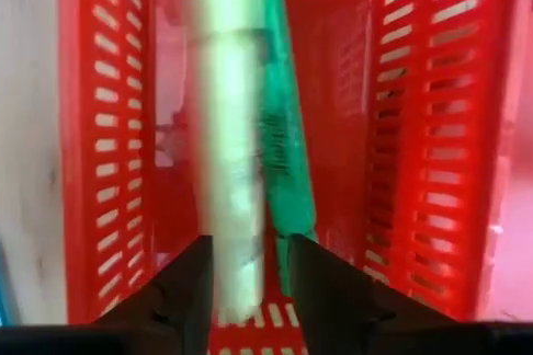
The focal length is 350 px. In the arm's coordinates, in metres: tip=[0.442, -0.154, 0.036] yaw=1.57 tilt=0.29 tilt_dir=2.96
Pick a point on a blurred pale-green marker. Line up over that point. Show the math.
Blurred pale-green marker: pixel (230, 155)
Going straight down, the gripper lands at: (251, 240)
Error right in the picture ≈ -0.007 m
Error up in the picture ≈ 0.028 m
Picture right, in the arm's axes = (cos(yaw), sin(yaw)) = (cos(1.57), sin(1.57)) = (0.001, 1.000)
Picture up, in the arm's axes = (-sin(yaw), cos(yaw)) = (-1.000, 0.001)
Move = error right × picture right + error up × picture up = -0.007 × (0.001, 1.000) + 0.028 × (-1.000, 0.001) = (-0.028, -0.007) m
Goal = tip + move = (0.442, -0.154) + (-0.028, -0.007) = (0.414, -0.161) m
Distance to move = √((-0.028)² + (-0.007)²) = 0.029 m
Lined up before the move (within 0.02 m)? 0.029 ≥ 0.02, so no
